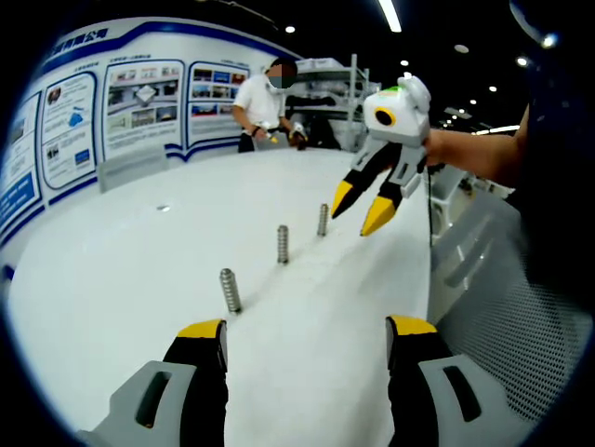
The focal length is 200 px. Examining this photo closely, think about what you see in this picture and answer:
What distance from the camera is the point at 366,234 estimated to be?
20.9 centimetres

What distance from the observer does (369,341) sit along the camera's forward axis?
6.80 inches

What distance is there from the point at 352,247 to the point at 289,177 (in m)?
0.456

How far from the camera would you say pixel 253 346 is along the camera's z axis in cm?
16.3

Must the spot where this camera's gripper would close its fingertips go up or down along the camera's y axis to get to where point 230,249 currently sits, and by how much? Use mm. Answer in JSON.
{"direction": "up", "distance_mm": 25}

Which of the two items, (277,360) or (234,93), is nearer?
(277,360)

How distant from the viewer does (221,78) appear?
70.09 inches

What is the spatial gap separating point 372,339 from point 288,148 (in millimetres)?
1668

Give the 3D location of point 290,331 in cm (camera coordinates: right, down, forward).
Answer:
(-1.2, 10.6, 18.4)

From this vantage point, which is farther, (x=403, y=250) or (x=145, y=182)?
(x=145, y=182)

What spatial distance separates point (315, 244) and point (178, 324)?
241mm

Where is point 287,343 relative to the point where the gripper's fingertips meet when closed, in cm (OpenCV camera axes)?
(-1.8, 5.5, 5.5)

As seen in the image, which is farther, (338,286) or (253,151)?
(253,151)

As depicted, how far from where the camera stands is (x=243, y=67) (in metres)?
1.923

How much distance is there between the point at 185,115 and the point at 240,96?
101.5 centimetres

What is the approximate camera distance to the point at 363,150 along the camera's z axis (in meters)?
0.249

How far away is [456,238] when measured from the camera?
11.05 inches

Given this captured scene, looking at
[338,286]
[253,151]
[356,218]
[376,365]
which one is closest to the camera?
[376,365]

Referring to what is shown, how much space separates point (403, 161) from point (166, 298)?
33.7 centimetres

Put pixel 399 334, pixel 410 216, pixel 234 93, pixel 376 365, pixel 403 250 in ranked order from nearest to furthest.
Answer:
pixel 399 334
pixel 376 365
pixel 403 250
pixel 410 216
pixel 234 93

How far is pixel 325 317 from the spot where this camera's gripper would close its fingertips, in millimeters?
98

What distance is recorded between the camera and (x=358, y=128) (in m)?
2.621

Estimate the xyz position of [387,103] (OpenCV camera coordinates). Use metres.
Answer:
(0.092, -0.136, 0.170)

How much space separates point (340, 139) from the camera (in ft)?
7.559

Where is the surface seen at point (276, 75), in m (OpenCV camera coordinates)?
(-0.202, -1.185, 1.195)

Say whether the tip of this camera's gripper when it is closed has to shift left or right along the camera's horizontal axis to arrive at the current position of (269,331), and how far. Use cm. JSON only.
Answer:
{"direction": "left", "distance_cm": 3.8}

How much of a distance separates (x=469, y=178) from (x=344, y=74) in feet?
12.797
